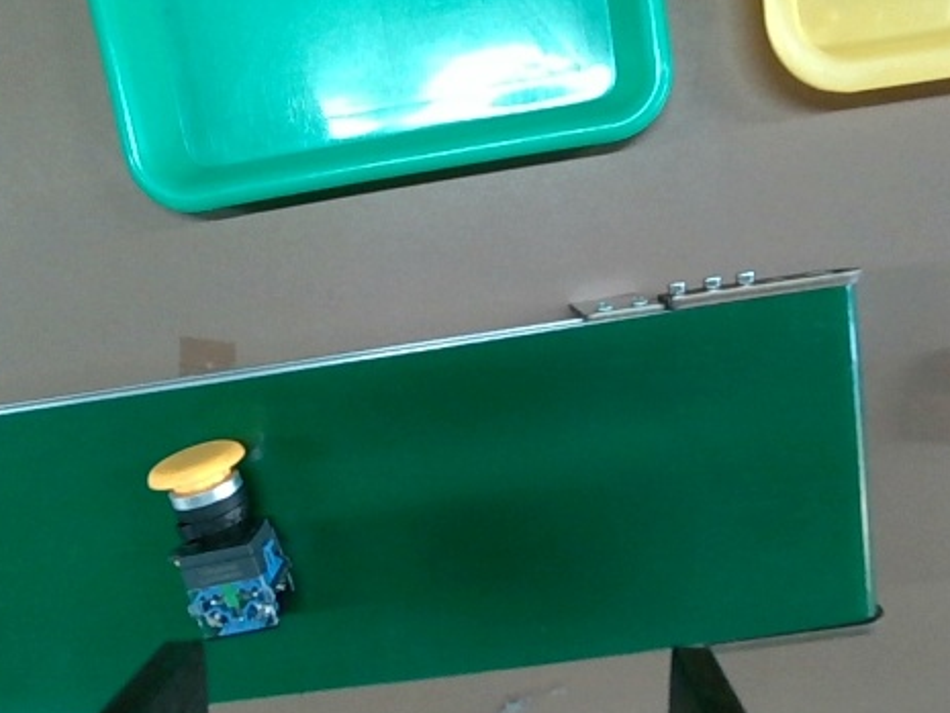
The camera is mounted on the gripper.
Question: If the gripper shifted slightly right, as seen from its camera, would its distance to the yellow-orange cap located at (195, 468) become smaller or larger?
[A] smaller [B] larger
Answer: B

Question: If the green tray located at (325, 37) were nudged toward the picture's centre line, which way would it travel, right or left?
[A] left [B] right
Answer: B

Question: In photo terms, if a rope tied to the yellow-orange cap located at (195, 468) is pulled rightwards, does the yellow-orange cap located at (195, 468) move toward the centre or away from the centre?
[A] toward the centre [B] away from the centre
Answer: A

